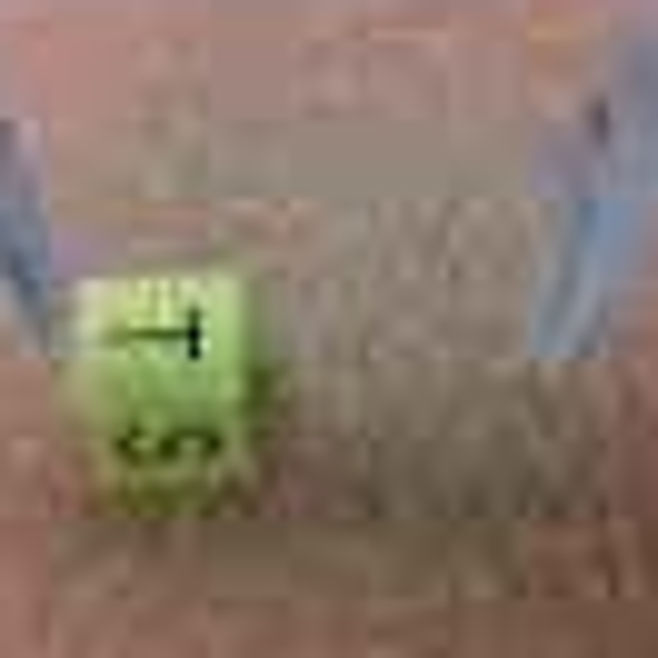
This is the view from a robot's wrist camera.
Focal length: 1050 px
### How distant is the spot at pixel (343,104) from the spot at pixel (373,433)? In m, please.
0.118 meters

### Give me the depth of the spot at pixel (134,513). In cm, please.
23.1 centimeters

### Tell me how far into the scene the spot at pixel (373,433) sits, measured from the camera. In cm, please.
24.4 centimeters

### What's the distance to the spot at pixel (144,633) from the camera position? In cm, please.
21.4 centimeters

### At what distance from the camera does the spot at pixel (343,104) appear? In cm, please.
31.7 centimeters

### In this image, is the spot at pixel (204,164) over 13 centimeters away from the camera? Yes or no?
yes

